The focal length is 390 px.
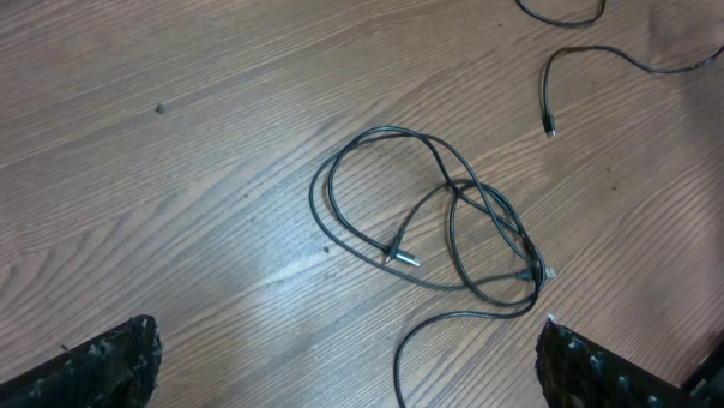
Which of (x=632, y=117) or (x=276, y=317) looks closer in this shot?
(x=276, y=317)

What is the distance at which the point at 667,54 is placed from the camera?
620 millimetres

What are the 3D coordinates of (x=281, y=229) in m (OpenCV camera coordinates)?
(-0.085, 0.027, 0.406)

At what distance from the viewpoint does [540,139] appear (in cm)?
51.7

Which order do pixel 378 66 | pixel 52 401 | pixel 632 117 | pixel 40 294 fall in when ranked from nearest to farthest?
1. pixel 52 401
2. pixel 40 294
3. pixel 378 66
4. pixel 632 117

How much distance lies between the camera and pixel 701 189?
1.875 ft

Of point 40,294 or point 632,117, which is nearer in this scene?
point 40,294

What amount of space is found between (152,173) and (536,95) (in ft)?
1.596

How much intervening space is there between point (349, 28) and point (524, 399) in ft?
1.569

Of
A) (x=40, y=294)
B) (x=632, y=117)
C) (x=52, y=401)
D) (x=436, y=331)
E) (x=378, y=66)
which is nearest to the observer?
(x=52, y=401)

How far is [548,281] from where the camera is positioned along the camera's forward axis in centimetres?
47.1

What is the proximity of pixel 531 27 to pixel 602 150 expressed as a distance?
0.664 ft

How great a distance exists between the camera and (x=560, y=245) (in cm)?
48.8

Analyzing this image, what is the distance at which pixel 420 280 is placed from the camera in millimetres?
430

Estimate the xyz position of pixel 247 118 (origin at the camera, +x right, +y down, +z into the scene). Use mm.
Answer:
(-126, -94, 423)

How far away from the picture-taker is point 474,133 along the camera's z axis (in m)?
0.493

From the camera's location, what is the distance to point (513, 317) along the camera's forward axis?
44.9 centimetres

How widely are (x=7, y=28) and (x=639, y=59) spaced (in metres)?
0.817

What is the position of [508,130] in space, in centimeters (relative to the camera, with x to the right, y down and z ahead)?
(19.0, -9.6, 50.8)

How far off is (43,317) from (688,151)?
825mm

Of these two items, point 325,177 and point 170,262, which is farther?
point 325,177

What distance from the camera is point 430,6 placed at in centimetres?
52.3

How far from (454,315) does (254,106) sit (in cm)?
31.9
